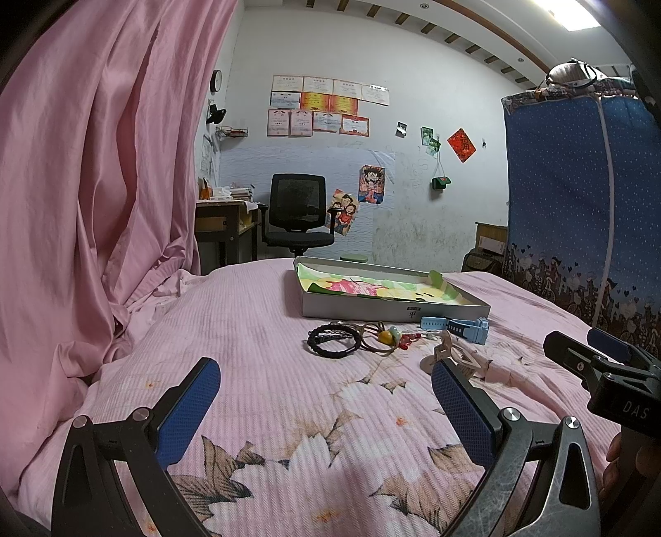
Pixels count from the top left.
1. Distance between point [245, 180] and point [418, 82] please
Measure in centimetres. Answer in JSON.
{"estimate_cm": 212.3}
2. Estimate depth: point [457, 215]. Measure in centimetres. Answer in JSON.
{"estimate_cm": 244.1}
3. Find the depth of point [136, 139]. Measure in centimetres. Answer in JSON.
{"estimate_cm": 37.0}
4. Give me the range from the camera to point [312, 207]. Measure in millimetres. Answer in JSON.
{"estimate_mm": 1973}
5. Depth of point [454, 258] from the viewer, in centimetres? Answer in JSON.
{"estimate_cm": 258.3}
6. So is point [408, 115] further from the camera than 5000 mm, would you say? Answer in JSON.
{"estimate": false}
